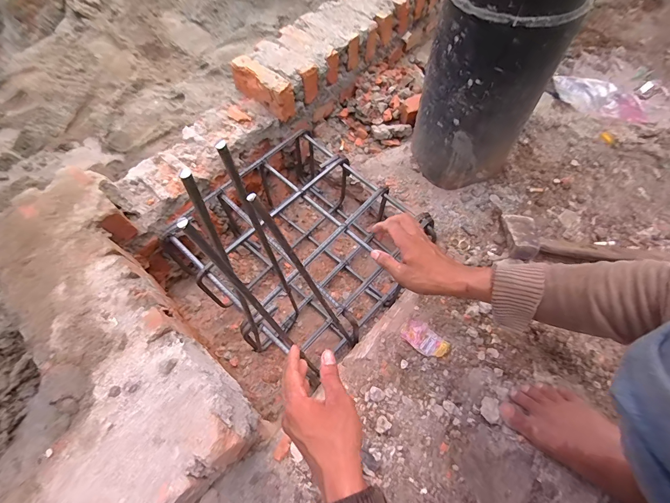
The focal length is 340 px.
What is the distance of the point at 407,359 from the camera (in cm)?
60.1

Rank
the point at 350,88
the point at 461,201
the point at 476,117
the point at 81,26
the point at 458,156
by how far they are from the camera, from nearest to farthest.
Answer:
the point at 476,117 → the point at 458,156 → the point at 461,201 → the point at 350,88 → the point at 81,26

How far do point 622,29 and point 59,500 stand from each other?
1574 mm

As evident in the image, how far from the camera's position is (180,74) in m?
1.053

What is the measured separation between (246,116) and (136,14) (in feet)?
2.550

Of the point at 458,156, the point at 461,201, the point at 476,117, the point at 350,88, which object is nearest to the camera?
the point at 476,117

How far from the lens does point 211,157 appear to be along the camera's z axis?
70.1cm

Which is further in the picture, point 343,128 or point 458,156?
point 343,128

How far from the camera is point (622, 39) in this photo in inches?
37.90

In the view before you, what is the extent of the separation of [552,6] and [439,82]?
0.179 m

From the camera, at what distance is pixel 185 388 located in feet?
1.356

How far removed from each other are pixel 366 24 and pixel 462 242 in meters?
0.548

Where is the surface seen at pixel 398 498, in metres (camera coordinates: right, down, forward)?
(0.095, 0.366, 0.497)

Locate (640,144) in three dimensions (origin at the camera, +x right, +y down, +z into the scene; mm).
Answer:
(691, -242, 759)

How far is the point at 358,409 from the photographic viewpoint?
1.846ft

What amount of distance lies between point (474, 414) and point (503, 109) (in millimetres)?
500

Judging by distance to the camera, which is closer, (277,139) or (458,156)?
(458,156)

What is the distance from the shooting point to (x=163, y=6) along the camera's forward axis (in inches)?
45.91

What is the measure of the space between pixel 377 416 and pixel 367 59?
0.809 metres

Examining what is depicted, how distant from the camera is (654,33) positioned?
3.151ft

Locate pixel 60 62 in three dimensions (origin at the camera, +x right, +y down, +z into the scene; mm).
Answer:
(-823, -566, 1008)

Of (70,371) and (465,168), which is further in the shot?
(465,168)

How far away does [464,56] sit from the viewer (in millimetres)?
510
